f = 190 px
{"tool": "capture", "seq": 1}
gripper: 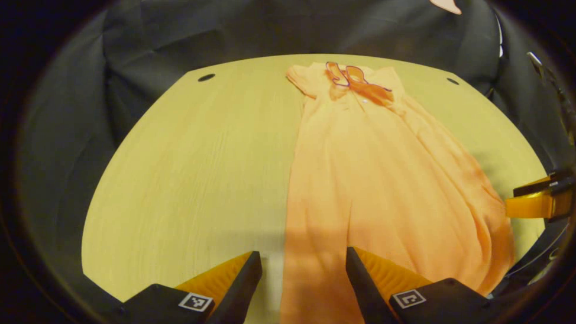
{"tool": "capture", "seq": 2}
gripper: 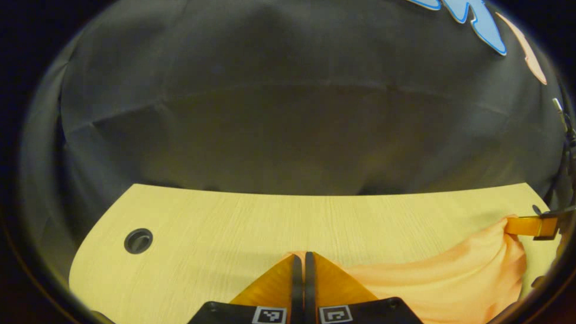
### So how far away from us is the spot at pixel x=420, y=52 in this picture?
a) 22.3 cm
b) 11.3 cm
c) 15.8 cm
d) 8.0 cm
c

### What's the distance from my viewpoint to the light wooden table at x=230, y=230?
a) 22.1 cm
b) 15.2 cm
a

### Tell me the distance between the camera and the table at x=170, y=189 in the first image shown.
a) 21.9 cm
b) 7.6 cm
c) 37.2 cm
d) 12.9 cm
a

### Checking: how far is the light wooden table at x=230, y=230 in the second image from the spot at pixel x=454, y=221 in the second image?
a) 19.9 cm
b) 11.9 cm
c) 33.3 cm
c

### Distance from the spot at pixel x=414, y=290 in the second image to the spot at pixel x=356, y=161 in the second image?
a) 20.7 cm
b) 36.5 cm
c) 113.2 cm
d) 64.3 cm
a

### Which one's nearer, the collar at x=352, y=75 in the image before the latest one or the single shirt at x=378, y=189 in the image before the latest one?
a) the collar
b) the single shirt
b

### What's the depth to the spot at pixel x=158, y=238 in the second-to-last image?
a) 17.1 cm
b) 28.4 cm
a

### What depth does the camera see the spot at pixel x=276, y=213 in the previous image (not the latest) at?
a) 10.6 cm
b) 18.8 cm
b

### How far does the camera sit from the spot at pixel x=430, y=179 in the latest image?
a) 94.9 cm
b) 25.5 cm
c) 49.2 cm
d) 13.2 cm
b

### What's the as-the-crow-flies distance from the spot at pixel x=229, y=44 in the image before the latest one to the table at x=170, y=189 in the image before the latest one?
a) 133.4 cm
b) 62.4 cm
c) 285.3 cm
b

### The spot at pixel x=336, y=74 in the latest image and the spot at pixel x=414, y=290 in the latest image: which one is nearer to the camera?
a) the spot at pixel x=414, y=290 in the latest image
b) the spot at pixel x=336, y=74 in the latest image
a

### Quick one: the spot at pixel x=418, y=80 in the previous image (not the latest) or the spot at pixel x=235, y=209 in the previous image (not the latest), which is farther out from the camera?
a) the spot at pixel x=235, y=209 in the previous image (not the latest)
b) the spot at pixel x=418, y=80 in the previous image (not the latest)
b

